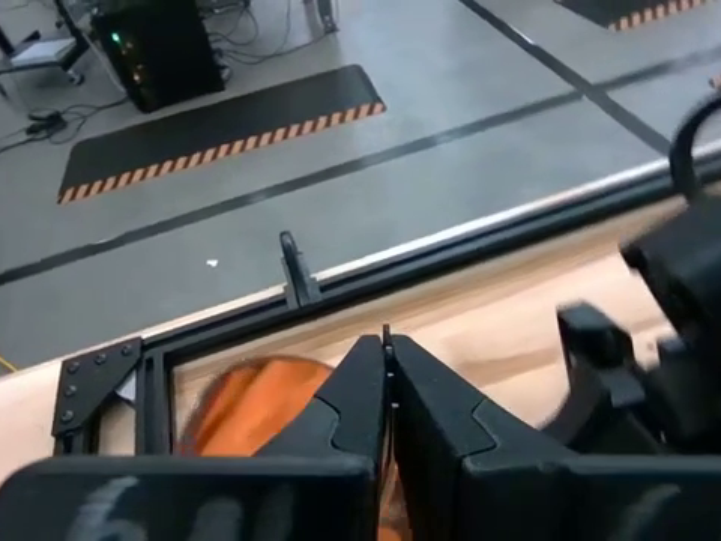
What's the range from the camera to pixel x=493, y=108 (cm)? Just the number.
207.4
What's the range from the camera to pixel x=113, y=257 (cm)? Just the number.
180.6
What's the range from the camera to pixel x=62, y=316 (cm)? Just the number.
163.9
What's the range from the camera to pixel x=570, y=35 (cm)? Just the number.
238.7
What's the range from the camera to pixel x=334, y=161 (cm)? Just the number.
199.3
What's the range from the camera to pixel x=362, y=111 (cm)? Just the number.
221.7
